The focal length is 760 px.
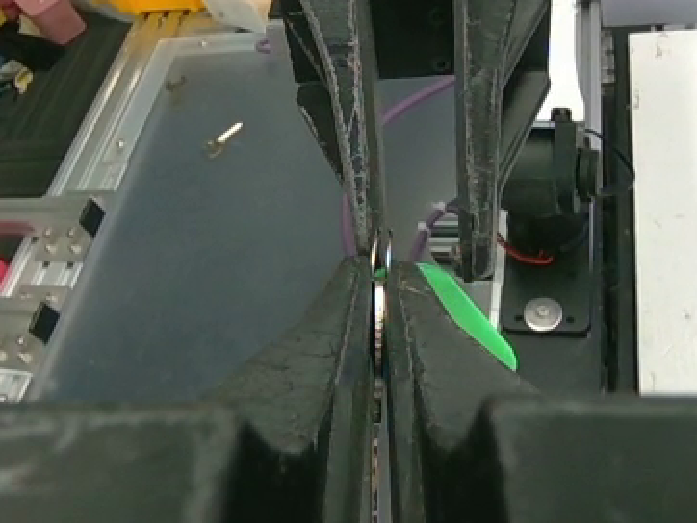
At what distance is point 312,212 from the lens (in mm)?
727

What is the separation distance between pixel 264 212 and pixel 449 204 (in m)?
0.184

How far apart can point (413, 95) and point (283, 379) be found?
70.6cm

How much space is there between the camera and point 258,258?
71.5 cm

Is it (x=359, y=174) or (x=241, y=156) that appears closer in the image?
(x=359, y=174)

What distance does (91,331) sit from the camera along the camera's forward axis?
72.8 cm

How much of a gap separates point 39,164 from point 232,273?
1602 mm

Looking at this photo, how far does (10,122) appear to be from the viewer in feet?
7.400

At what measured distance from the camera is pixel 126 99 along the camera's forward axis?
0.898 m

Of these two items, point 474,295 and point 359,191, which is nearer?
point 359,191

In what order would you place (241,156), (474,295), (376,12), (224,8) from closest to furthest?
(376,12) < (474,295) < (241,156) < (224,8)

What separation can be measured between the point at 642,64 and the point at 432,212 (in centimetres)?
26.1

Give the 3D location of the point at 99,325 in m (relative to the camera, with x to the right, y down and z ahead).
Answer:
(-0.231, 0.059, 0.729)

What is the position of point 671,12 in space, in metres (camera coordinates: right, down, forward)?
(0.339, -0.261, 0.755)

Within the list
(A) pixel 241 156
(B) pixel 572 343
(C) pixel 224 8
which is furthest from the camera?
(C) pixel 224 8

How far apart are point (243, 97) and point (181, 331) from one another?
28.6cm

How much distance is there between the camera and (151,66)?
917mm

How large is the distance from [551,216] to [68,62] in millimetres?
2127

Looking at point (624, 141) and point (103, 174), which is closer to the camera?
point (624, 141)

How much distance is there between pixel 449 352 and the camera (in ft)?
0.319

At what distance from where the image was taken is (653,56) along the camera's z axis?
71.5 centimetres

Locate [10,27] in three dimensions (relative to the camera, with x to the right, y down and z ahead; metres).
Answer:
(-1.052, -0.728, 2.348)

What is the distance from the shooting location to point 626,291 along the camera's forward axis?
60.0 centimetres
